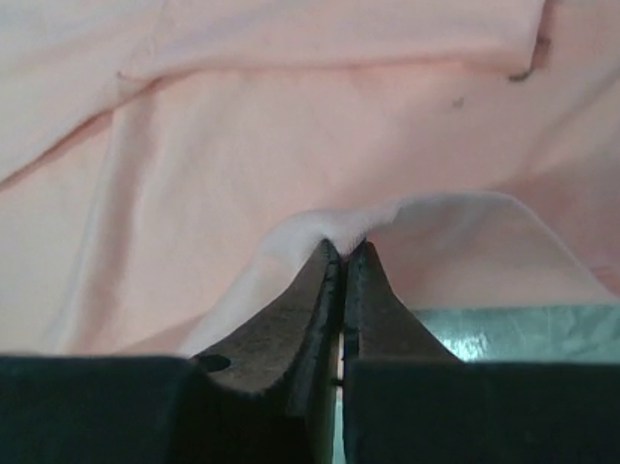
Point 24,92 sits 37cm from the camera.
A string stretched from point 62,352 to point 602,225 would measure 32cm.
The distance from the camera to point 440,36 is 26cm.
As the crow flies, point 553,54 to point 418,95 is 6cm.
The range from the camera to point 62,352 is 38cm.
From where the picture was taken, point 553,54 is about 24cm away.
